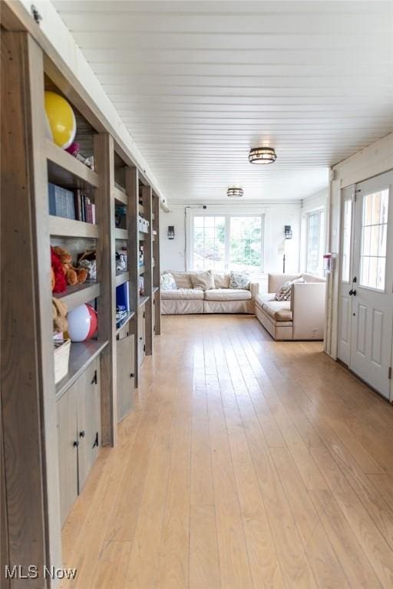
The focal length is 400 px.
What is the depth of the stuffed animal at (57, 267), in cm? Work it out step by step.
Opposite edges: (53, 247), (56, 293)
Actual size ≈ 22.9 cm
Size in pixels = √((56 − 53)² + (293 − 247)²) = 46 px
Distance = focal length × actual size / size in pixels = 400 × 22.9 / 46 = 199.1 cm
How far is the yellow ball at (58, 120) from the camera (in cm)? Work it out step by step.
Opposite edges: (50, 91), (65, 149)
Actual size ≈ 26.8 cm
Size in pixels = √((65 − 50)² + (149 − 91)²) = 60 px
Distance = focal length × actual size / size in pixels = 400 × 26.8 / 60 = 178.7 cm
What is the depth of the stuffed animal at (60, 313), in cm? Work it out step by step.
Opposite edges: (59, 299), (60, 332)
Actual size ≈ 14.3 cm
Size in pixels = √((60 − 59)² + (332 − 299)²) = 33 px
Distance = focal length × actual size / size in pixels = 400 × 14.3 / 33 = 173.3 cm
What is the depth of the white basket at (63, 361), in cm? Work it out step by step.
Opposite edges: (62, 342), (59, 382)
Actual size ≈ 18.4 cm
Size in pixels = √((62 − 59)² + (382 − 342)²) = 40 px
Distance = focal length × actual size / size in pixels = 400 × 18.4 / 40 = 184.0 cm
